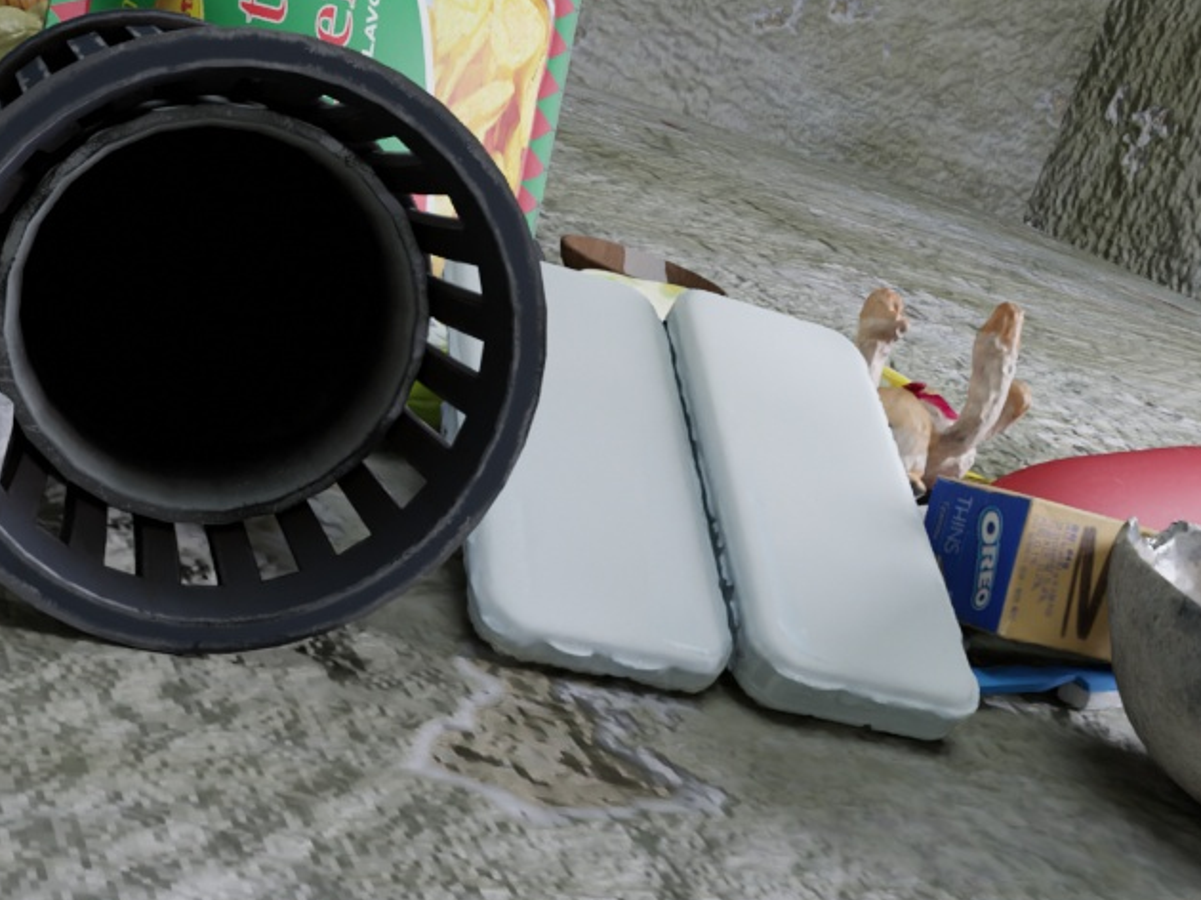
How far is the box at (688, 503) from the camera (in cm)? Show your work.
Opposite edges: (464, 580), (977, 682)
Actual span ≈ 18.9 cm
Span in the image = sqrt((977 - 464)^2 + (682 - 580)^2) = 523 px
Focal length ≈ 1750 px
Depth = focal length * actual span / span in the image = 1750 * 18.9 / 523 = 63.2 cm
